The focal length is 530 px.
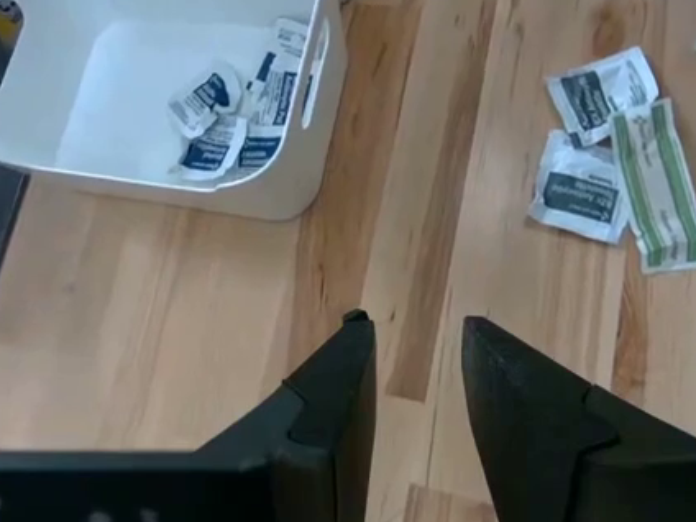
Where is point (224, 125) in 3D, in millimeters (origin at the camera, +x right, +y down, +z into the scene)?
(-73, -81, 318)

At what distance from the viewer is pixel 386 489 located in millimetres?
266

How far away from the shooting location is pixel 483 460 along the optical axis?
8.8 centimetres

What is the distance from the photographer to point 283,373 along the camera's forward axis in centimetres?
29.1

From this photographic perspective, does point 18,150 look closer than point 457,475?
No

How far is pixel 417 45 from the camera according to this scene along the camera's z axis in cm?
31.6

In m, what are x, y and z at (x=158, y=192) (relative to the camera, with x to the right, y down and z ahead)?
(-0.100, -0.036, 0.284)

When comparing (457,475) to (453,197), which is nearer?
(457,475)

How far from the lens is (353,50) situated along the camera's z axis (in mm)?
325

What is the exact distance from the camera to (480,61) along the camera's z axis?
0.31 metres

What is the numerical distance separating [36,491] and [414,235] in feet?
0.87

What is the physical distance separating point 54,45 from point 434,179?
25.0 cm

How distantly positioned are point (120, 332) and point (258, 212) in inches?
4.32

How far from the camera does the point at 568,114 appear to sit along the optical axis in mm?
284

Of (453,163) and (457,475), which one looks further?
(453,163)

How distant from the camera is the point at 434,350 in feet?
0.91

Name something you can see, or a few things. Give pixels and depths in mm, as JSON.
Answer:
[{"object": "white tray", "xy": [133, 109], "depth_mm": 344}]

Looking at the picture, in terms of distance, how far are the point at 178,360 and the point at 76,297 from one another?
0.08 metres
